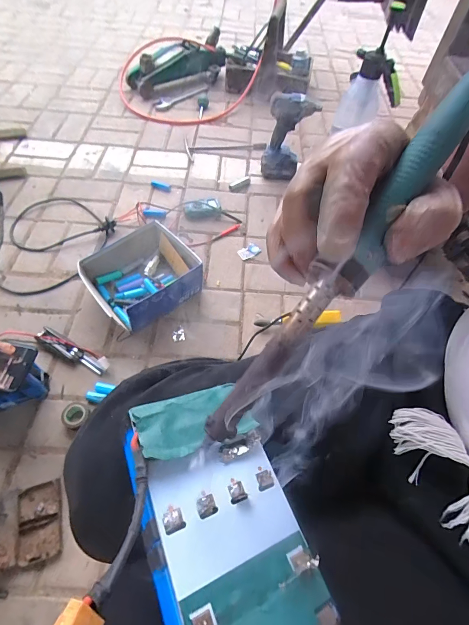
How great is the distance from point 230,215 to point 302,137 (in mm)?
522

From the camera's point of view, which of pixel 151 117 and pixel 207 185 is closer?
pixel 207 185

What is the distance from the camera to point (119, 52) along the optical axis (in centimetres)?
166.2

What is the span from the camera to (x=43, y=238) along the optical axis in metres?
0.893

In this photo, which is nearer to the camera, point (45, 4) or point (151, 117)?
point (151, 117)

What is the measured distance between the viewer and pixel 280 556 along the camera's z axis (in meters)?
0.165

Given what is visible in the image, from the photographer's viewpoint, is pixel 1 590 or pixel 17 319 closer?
pixel 1 590

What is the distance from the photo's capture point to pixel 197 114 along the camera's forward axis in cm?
127.6

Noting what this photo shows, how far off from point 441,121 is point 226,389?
7.42 inches

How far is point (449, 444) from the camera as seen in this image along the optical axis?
255mm

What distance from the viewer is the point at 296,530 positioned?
0.175 metres

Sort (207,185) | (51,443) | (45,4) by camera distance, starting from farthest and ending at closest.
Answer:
1. (45,4)
2. (207,185)
3. (51,443)

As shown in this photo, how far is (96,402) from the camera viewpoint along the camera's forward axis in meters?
0.657

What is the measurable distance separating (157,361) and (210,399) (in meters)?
0.537

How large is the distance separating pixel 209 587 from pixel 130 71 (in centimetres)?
163.2

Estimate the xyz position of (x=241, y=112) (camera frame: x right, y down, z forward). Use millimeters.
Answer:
(27, -806, 1319)

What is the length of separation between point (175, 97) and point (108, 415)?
1425 millimetres

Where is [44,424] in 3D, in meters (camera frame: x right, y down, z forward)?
(-0.367, 0.217, 0.635)

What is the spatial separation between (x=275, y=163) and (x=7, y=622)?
1.183m

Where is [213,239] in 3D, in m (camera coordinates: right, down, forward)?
(-0.060, -0.205, 0.919)

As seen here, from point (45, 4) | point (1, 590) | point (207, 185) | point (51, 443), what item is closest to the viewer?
point (1, 590)

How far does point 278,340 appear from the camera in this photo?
0.155 m

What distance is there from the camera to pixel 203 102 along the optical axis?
51.42 inches
